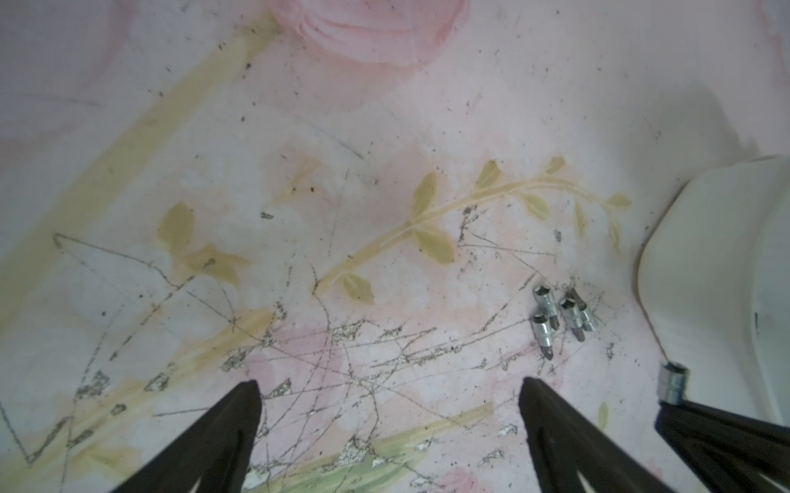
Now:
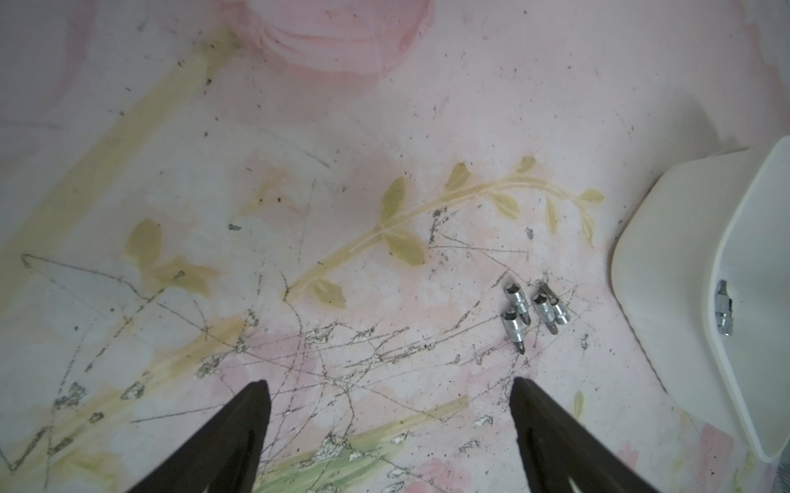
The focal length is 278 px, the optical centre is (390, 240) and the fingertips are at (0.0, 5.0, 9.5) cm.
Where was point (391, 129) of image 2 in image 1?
[425, 122]
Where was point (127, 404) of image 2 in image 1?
[150, 396]
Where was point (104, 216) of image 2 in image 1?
[137, 198]
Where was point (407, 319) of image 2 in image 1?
[434, 318]
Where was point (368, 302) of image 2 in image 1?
[396, 300]
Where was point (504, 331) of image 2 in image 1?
[532, 336]
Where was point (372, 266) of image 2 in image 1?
[401, 262]
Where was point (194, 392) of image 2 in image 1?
[218, 386]
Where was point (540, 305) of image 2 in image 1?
[568, 310]
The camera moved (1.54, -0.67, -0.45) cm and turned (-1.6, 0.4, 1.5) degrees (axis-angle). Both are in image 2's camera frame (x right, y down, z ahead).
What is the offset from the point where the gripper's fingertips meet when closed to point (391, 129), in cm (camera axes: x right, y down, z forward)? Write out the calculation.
Match in image 1: (425, 122)
Lens distortion: small
Without the rotation = (425, 122) rotated by (1.6, -0.4, -1.5) degrees = (420, 112)
Shift in x = 420 - 391 = 29 px
Pixels from centre = 420 - 390 = 30 px
Depth = (focal length * move right - pixels from centre * move ahead) / shift = (278 * 1.54 - 30 * (-0.45)) / 29 = (428.12 - (-13.5)) / 29 = 441.62 / 29 = 15.2 cm
Right of the camera: about 0.1 cm
Down from the camera: about -5.7 cm
Offset = (right, down, depth) - fingertips = (0.1, -5.7, 15.2) - (0.0, 5.0, 9.5) = (0.1, -10.7, 5.7) cm
Is that point where the fingertips would close? no
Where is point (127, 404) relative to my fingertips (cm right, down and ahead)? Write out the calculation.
Match in image 1: (150, 396)
Lens distortion: small
Without the rotation = (150, 396) rotated by (1.6, -0.4, -1.5) degrees = (154, 393)
Shift in x = 154 - 127 = 27 px
Pixels from centre = 154 - 390 = -236 px
Depth = (focal length * move right - pixels from centre * move ahead) / shift = (278 * 1.54 - (-236) * (-0.45)) / 27 = (428.12 - 106.2) / 27 = 321.92 / 27 = 11.9 cm
Right of the camera: about -11.3 cm
Down from the camera: about 6.6 cm
Offset = (right, down, depth) - fingertips = (-11.3, 6.6, 11.9) - (0.0, 5.0, 9.5) = (-11.3, 1.6, 2.4) cm
Is that point where the fingertips would close? no
